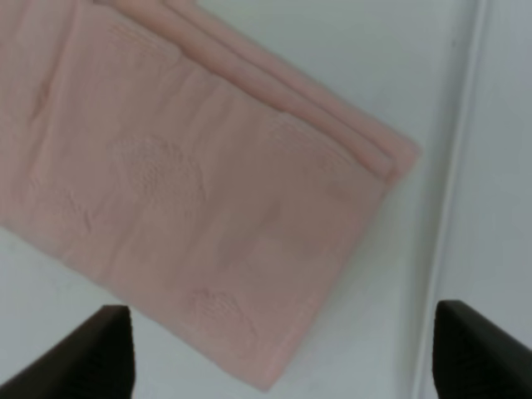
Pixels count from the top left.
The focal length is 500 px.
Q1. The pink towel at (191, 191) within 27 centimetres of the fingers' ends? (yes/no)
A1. Yes

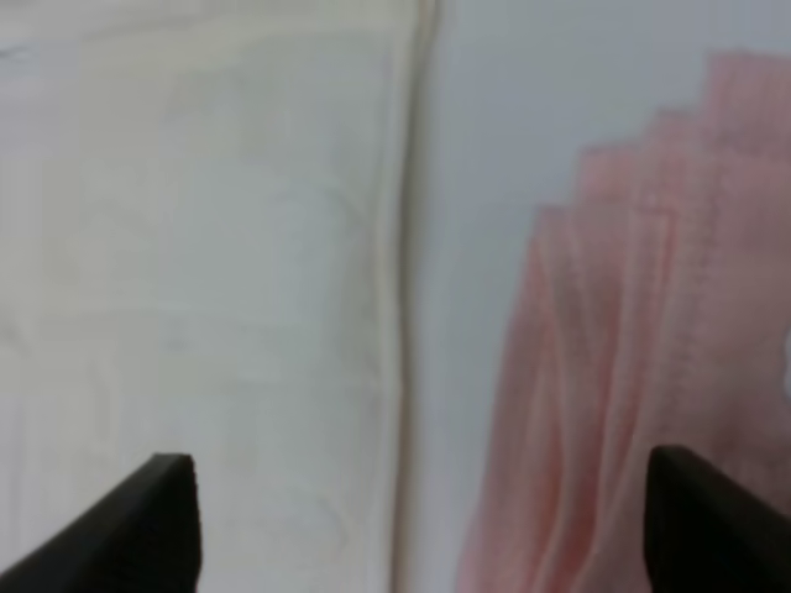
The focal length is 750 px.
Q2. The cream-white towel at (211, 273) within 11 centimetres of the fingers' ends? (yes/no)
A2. No

